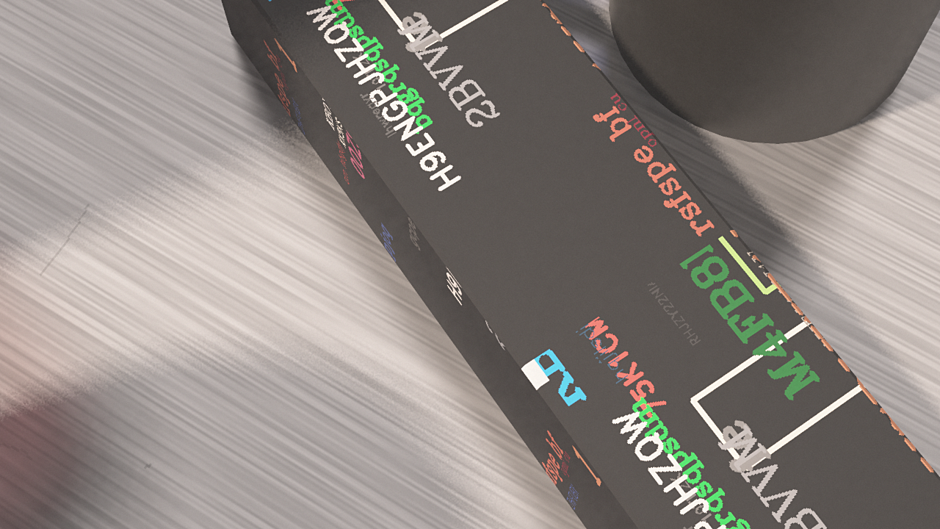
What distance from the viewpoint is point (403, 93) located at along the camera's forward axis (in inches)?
9.69

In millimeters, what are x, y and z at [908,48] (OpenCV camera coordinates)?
(84, -41, 265)

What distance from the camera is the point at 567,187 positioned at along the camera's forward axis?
23.8 cm

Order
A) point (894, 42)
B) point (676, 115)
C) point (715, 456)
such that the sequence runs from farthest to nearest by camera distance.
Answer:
point (676, 115) → point (894, 42) → point (715, 456)

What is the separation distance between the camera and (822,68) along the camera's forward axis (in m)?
0.26

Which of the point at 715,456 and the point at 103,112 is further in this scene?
the point at 103,112

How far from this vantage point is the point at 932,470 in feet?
0.72

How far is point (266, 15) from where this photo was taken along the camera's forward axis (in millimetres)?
253

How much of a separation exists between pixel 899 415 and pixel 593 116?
8.3cm

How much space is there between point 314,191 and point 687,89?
78mm

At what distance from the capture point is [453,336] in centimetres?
26.2

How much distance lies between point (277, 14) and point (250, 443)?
0.08 metres

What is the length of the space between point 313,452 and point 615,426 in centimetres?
6.5

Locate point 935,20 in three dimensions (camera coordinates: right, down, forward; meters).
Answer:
(0.100, -0.052, 0.295)

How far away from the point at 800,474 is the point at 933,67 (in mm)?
114

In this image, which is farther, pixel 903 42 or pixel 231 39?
pixel 231 39

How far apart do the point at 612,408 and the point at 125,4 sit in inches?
5.77

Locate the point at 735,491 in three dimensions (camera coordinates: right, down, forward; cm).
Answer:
(4.2, 3.6, 21.7)

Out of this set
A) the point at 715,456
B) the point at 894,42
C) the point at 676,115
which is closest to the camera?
the point at 715,456

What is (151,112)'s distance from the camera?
287 mm

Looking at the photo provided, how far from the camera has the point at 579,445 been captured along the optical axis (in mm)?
221

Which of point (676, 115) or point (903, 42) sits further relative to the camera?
point (676, 115)

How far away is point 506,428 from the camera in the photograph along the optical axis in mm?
260
